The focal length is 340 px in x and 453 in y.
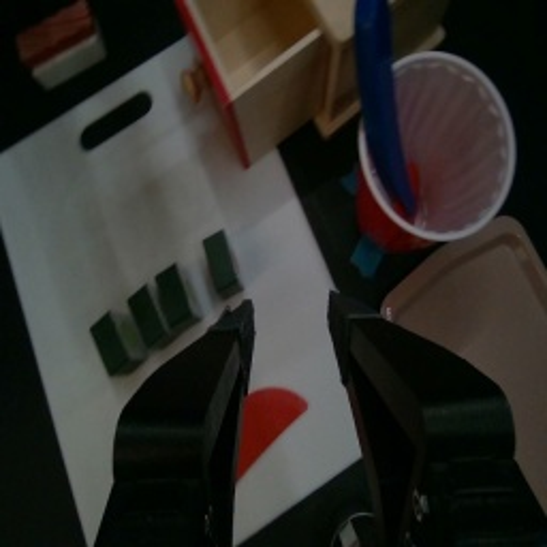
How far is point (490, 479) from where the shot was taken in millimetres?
68

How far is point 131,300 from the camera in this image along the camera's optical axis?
28.9 cm

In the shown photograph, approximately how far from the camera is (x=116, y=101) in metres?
0.322

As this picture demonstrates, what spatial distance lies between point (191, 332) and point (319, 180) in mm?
159

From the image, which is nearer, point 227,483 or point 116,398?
point 227,483

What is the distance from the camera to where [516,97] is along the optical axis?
0.320m

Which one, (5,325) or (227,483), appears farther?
(5,325)

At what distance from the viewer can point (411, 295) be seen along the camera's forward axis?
29.6cm

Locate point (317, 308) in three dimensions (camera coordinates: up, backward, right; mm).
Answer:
(-23, -297, 37)

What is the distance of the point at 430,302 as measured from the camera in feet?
0.977

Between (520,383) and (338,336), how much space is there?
24.6 centimetres

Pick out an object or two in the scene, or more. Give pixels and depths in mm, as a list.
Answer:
- sushi blocks (159, 310): 293 mm

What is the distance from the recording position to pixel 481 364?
0.291m

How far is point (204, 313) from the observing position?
0.995 feet

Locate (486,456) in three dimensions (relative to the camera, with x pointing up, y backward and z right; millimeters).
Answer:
(-29, -71, 45)

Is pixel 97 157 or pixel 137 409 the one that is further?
pixel 97 157

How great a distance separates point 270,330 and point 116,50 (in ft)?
0.858

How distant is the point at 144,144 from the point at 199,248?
9.2cm
